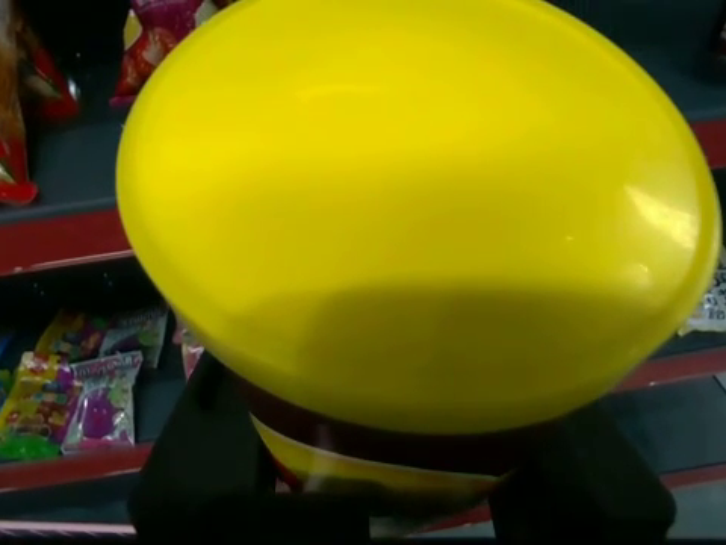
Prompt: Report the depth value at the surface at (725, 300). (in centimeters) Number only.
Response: 78.1

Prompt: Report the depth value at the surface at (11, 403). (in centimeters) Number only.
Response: 69.1

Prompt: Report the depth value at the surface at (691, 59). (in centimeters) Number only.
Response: 47.5

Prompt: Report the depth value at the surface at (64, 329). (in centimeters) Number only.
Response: 78.6

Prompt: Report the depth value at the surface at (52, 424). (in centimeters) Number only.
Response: 66.6

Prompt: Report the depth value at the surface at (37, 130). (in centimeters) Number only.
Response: 47.0

